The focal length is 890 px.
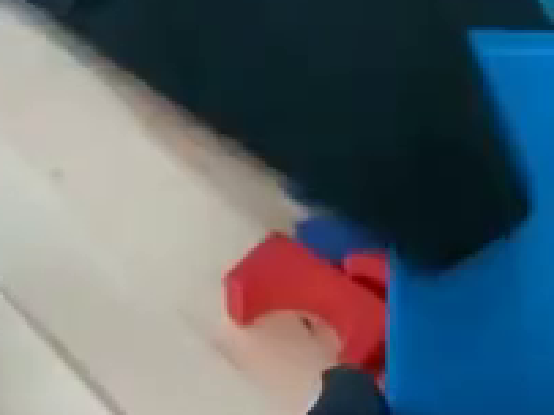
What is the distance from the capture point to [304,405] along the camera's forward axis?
1.068 ft

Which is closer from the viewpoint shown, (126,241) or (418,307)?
(418,307)

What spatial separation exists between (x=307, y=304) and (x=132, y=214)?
0.287 ft

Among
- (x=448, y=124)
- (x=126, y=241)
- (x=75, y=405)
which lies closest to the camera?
(x=448, y=124)

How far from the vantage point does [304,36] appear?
6.9 centimetres

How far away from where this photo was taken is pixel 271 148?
0.237ft

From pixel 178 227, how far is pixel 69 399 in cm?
8.4

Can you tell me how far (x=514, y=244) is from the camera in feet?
0.271

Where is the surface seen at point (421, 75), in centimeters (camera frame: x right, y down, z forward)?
(1.1, -1.0, 6.8)

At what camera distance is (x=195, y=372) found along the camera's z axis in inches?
13.15

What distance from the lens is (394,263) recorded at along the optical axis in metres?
0.087

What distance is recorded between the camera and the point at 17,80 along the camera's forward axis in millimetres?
423

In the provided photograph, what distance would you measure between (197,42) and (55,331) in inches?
11.44

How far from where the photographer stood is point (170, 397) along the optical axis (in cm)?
32.8

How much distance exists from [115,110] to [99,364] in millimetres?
127

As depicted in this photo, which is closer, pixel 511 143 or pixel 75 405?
pixel 511 143

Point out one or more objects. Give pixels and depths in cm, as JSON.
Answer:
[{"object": "flat blue block", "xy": [508, 350], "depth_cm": 8.6}]

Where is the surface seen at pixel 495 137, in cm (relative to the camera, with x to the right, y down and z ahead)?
(1.8, -0.6, 7.1)
